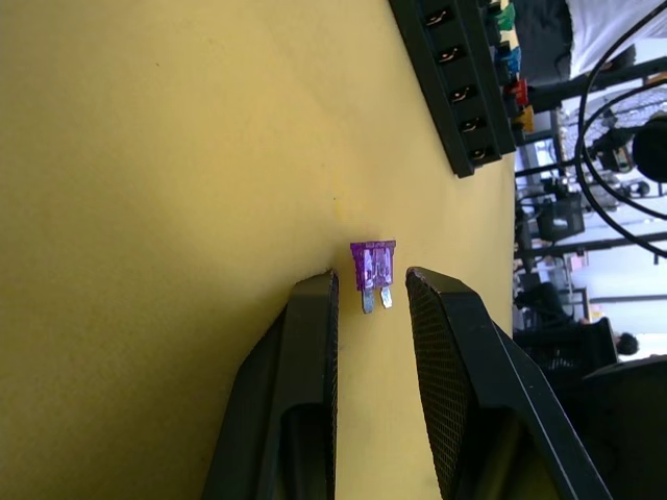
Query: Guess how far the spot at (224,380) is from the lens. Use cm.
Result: 6.6 centimetres
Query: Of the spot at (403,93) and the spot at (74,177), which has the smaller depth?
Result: The spot at (74,177)
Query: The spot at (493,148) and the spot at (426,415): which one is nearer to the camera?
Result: The spot at (426,415)
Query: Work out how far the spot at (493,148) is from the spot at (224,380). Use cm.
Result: 16.4 centimetres
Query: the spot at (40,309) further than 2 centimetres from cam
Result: Yes
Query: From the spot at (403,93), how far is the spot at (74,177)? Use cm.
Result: 12.4 centimetres
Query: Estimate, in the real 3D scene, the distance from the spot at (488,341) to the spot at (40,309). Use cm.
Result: 6.2 centimetres
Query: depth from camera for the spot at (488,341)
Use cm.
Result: 6.4 centimetres
